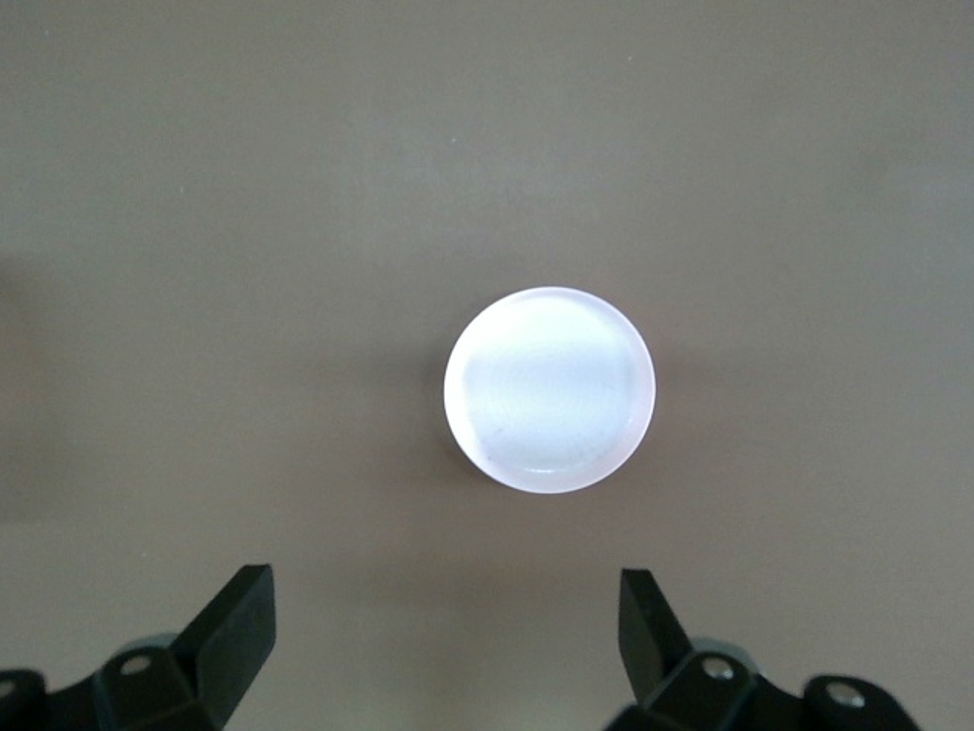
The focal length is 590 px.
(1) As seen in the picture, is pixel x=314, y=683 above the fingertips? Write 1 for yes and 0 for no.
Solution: 0.
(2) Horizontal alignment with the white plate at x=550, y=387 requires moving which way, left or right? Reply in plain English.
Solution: Should be right.
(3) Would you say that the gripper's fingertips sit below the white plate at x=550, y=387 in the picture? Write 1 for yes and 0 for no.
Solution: 1.
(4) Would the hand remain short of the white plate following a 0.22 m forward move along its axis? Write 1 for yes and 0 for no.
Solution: 1
